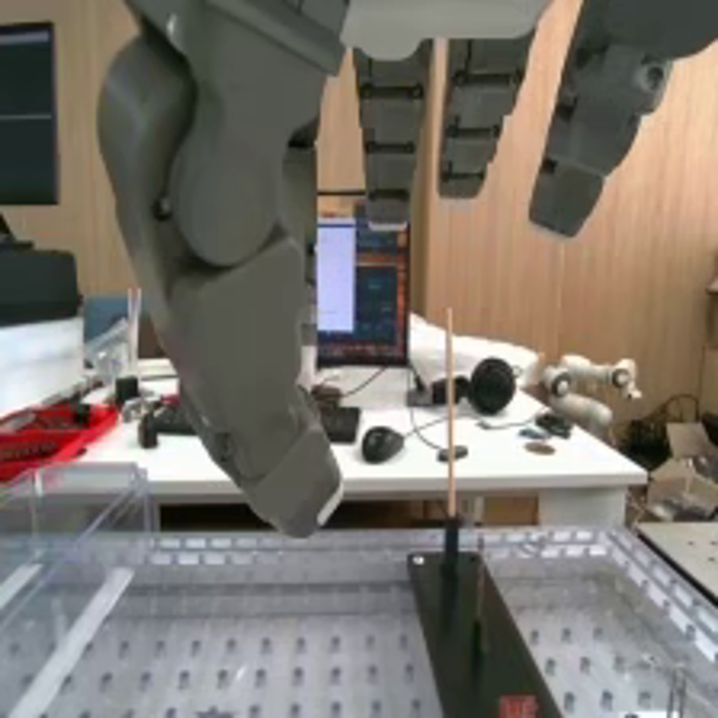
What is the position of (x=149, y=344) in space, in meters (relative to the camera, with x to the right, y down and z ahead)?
(-1.090, -0.049, 2.223)

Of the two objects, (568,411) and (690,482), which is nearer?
(690,482)

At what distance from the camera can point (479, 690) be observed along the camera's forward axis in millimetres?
269

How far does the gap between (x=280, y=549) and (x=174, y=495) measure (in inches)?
14.35

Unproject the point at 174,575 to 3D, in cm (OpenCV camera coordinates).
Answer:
(-16.1, 14.0, 37.2)

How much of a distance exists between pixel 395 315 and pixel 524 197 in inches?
70.67

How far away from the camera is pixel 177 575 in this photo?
0.372 m

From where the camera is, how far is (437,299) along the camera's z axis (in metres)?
2.478

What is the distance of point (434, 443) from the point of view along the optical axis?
868mm

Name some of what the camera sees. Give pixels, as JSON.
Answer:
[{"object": "clear box", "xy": [72, 552]}, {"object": "stick", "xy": [450, 402]}]

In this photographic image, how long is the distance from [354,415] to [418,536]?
20.36 inches

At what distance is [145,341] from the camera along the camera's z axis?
7.290 ft

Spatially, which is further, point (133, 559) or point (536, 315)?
point (536, 315)

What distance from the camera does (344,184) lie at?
2576 millimetres

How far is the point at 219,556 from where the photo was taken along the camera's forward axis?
0.400 m

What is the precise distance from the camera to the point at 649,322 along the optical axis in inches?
106.77

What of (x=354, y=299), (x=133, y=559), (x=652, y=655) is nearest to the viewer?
(x=652, y=655)

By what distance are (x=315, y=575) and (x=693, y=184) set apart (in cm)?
320.9
